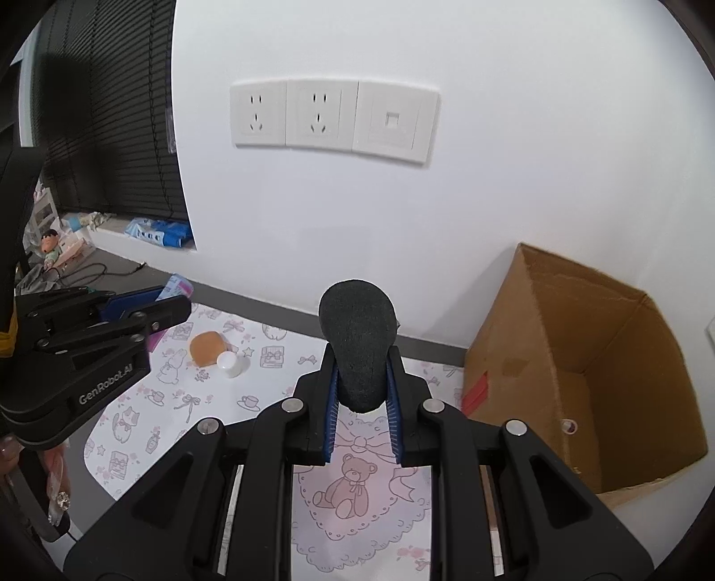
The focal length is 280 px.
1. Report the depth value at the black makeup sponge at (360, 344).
4.2 inches
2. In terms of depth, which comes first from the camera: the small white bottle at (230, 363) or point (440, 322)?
The small white bottle at (230, 363)
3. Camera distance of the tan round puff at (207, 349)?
14.9 inches
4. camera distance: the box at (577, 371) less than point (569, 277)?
Nope
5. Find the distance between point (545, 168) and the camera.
9.5 inches
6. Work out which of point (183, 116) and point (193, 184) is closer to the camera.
Point (183, 116)
